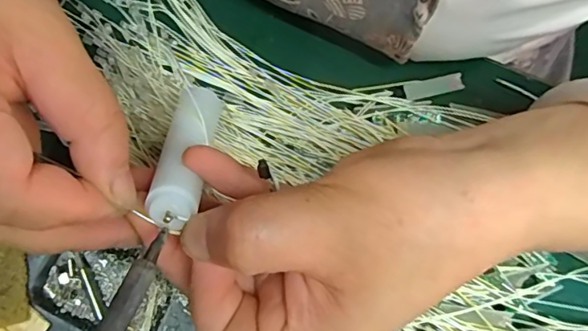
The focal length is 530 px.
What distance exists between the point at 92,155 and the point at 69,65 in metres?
0.027

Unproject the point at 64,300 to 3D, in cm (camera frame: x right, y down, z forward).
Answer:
(-10.7, 6.3, 23.1)

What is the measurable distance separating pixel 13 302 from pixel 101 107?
0.125 meters

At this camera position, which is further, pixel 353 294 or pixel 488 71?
pixel 488 71

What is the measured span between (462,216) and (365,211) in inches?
1.08

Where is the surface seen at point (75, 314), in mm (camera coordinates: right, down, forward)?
(-102, 70, 230)

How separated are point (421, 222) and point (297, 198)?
35mm

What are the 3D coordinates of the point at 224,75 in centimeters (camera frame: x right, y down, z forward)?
(-3.7, -4.6, 26.9)

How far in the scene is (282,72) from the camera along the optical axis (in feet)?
0.905

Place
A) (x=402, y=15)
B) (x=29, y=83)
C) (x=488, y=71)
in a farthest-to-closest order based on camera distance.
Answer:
(x=488, y=71)
(x=402, y=15)
(x=29, y=83)

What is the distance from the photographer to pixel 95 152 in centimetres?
14.6

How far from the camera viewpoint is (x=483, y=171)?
164 mm

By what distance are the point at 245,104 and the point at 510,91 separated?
13.0 centimetres

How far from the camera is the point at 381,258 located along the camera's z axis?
0.509ft

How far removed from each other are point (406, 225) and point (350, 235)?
15 millimetres

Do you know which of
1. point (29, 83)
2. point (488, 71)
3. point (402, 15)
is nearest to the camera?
point (29, 83)

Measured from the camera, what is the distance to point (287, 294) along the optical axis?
16.6cm

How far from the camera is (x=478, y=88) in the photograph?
286 mm

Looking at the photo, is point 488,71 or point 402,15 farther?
point 488,71

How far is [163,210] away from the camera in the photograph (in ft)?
0.537

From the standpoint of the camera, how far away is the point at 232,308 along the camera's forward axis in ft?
0.561

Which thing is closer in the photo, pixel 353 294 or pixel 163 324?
pixel 353 294

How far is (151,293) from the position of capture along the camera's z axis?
9.24 inches
